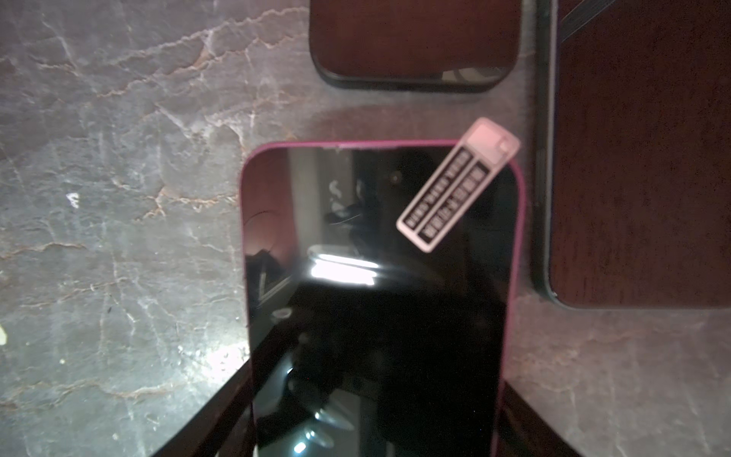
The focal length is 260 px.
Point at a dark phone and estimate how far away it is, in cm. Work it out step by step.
Pixel: (427, 45)
Opposite edges: (310, 45), (518, 45)
Apparent size = 518 - 310 = 208 px
Physical size: about 7.1 cm
Distance = focal length * physical size / apparent size = 260 * 7.1 / 208 = 8.9 cm
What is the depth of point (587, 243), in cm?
8.7
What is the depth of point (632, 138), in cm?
8.5
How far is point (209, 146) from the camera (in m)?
0.10
